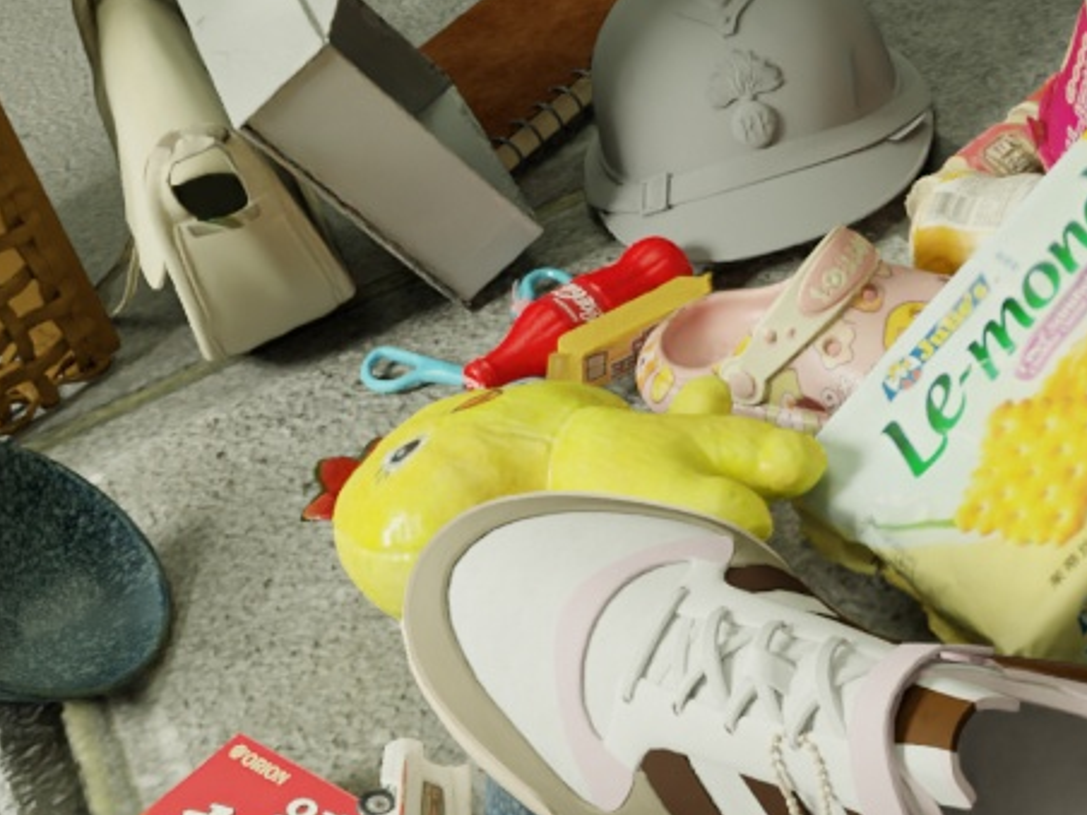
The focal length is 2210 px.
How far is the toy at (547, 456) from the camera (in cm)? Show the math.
Edge pixels: (334, 542), (820, 442)
Physical size ≈ 18.5 cm
Size in pixels = √((820 − 334)² + (542 − 442)²) = 496 px
Distance = focal length × physical size / size in pixels = 2210 × 18.5 / 496 = 82.4 cm
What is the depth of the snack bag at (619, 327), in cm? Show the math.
Edge pixels: (545, 376), (710, 292)
Physical size ≈ 8.2 cm
Size in pixels = √((710 − 545)² + (376 − 292)²) = 185 px
Distance = focal length × physical size / size in pixels = 2210 × 8.2 / 185 = 98.0 cm
